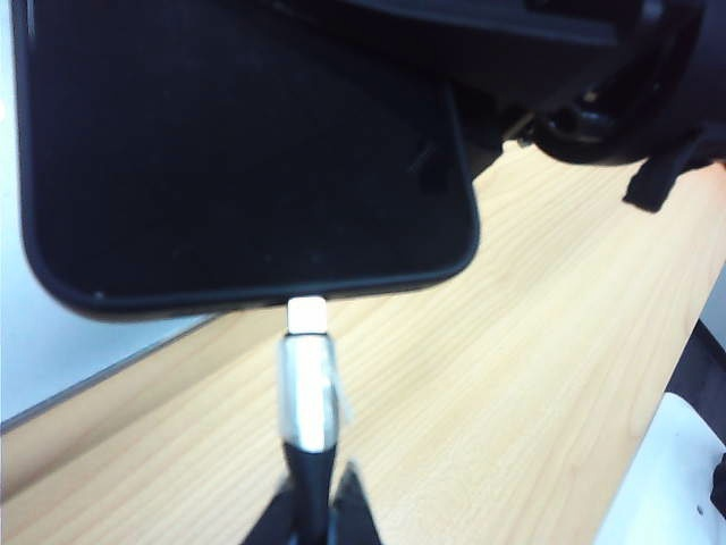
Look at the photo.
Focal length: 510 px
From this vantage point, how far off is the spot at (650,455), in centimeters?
32.4 cm
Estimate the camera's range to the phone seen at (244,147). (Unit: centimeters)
9.0 cm
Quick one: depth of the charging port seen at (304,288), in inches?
3.4 in
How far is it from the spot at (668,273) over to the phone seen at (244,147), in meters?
0.467 m
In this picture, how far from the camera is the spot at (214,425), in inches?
7.8 in
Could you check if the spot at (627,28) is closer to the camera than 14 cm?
Yes
